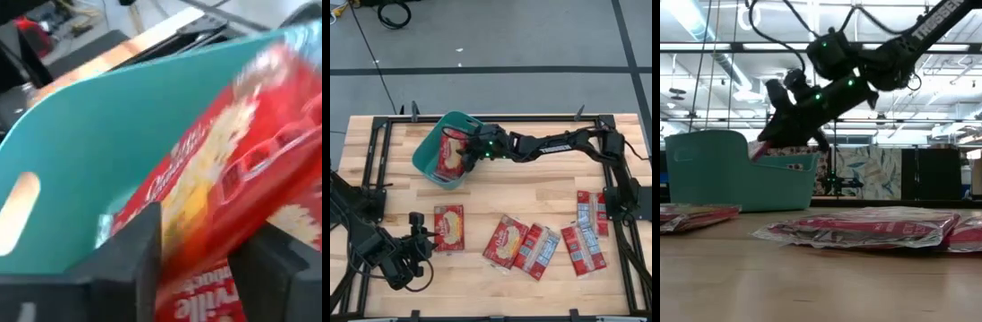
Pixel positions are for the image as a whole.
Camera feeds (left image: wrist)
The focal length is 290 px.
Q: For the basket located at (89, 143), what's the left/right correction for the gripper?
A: left 79 mm
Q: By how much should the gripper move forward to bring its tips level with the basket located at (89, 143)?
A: approx. 142 mm
